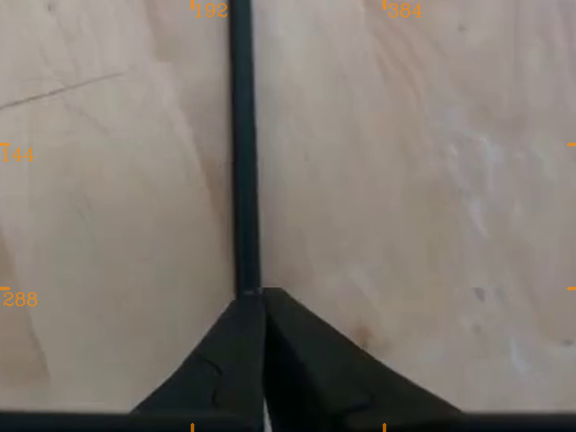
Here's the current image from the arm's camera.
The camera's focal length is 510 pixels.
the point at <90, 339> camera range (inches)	4.2
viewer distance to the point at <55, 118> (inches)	4.1
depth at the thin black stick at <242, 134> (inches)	4.4
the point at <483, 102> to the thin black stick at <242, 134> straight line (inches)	2.4
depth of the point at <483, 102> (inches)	5.1
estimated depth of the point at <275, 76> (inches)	4.6
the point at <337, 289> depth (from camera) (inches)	4.8
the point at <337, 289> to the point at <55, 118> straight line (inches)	3.0
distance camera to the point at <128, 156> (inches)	4.3
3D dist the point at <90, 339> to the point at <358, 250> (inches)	2.6
